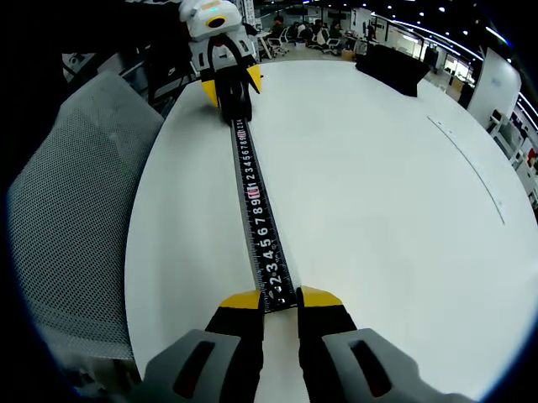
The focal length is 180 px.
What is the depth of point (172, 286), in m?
0.130
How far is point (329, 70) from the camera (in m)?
0.401
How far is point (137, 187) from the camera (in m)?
0.227
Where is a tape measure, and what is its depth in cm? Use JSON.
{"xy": [267, 260], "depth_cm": 12.8}
